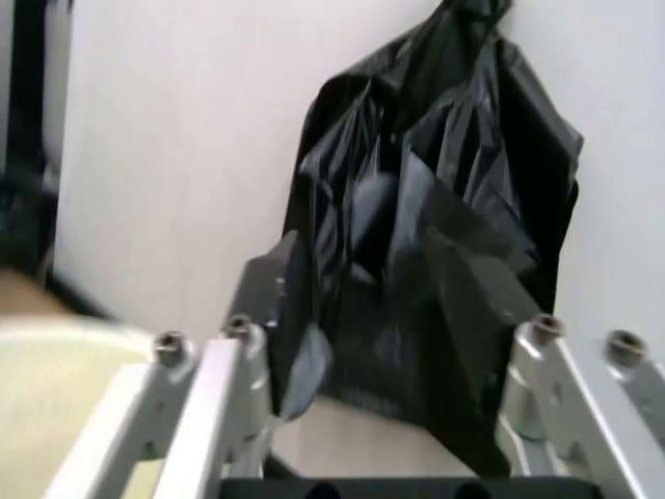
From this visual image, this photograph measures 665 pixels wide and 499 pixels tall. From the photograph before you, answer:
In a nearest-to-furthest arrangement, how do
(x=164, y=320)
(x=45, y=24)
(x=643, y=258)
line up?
(x=643, y=258) < (x=164, y=320) < (x=45, y=24)

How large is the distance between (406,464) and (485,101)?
0.350 meters

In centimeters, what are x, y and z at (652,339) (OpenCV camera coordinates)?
(32.0, 6.5, 33.0)

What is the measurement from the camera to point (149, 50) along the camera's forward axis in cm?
59.6

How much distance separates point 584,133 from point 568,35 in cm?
7.7

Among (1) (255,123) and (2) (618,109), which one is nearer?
(2) (618,109)

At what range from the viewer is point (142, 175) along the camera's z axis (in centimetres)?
62.7

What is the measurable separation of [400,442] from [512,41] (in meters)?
0.390

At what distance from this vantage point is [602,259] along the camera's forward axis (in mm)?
344

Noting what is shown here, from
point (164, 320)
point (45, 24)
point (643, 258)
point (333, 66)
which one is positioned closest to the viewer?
point (643, 258)

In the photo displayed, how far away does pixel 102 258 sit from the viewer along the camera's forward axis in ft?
2.283

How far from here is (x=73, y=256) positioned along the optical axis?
0.738 metres

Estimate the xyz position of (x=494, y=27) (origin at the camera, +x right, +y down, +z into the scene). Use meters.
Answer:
(0.169, -0.173, 0.342)

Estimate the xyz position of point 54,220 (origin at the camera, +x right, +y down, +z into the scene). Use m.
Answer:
(-0.624, -0.053, 0.756)

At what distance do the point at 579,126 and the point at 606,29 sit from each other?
0.234 ft

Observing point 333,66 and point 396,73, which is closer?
point 396,73

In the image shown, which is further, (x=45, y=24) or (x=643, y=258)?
(x=45, y=24)

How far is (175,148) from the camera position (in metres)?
0.588

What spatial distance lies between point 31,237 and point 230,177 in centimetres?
51.2

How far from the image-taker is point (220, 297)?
1.864ft

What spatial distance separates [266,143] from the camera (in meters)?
0.508

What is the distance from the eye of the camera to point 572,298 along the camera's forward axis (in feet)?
1.170

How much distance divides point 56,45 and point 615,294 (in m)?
1.330
